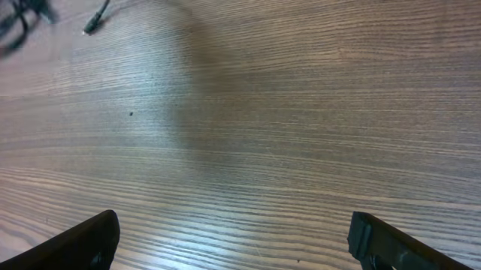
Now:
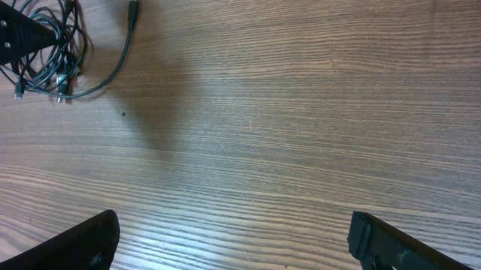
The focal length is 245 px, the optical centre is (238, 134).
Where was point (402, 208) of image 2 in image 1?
[417, 199]
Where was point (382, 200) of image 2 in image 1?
[395, 192]
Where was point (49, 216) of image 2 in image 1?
[65, 216]
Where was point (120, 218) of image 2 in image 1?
[131, 217]
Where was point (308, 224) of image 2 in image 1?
[319, 218]
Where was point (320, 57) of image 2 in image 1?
[327, 47]
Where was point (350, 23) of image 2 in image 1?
[357, 10]
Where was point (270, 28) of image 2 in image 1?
[274, 20]
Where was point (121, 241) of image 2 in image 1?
[133, 239]
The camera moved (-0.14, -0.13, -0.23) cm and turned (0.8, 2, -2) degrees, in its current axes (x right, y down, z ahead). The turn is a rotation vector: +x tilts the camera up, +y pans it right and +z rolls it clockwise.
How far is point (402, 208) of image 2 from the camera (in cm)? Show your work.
In image 1: (417, 199)
Lens distortion: small
With the camera's turn undone = (417, 199) rotated by (-0.8, -2, 2) degrees = (403, 207)
Parallax in x = 403 - 402 = 1 px, too small to triangulate
Depth ≈ 21.0 cm
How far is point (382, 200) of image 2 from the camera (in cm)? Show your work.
In image 1: (395, 192)
Lens distortion: small
With the camera's turn undone = (395, 192) rotated by (-0.8, -2, 2) degrees = (382, 200)
Parallax in x = 382 - 382 = 0 px, too small to triangulate
Depth ≈ 21.5 cm
